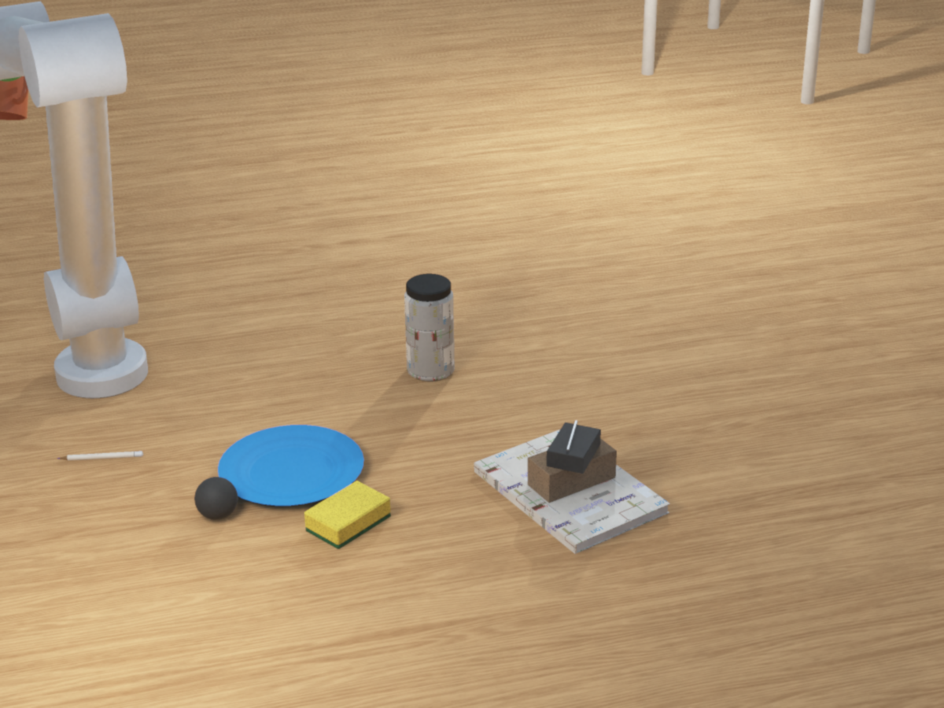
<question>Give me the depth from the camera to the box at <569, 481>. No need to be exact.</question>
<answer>Somewhere near 2.1 m.</answer>
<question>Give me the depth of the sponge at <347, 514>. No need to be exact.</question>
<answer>Somewhere near 2.0 m.</answer>
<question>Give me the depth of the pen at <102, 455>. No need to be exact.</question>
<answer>Somewhere near 2.2 m.</answer>
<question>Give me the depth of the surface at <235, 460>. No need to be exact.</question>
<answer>Somewhere near 2.2 m.</answer>
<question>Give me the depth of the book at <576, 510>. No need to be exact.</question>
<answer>Somewhere near 2.1 m.</answer>
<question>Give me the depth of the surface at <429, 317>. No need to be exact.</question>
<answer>Somewhere near 2.3 m.</answer>
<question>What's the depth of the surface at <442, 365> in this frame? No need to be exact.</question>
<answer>2.4 m.</answer>
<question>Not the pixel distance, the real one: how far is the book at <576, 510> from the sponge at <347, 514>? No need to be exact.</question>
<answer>approx 0.3 m</answer>
